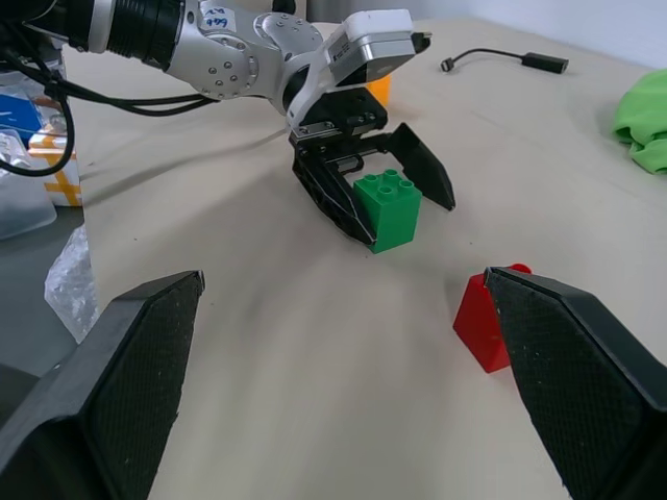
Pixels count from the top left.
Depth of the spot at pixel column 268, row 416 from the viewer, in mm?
Around 179 millimeters.

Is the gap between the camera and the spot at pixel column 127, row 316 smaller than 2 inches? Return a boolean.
false

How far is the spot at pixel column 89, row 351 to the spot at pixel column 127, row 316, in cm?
Somewhere around 0.9 centimeters.

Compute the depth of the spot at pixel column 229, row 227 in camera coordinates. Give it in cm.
27.9 centimeters from the camera.

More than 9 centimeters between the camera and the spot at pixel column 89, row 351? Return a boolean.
false

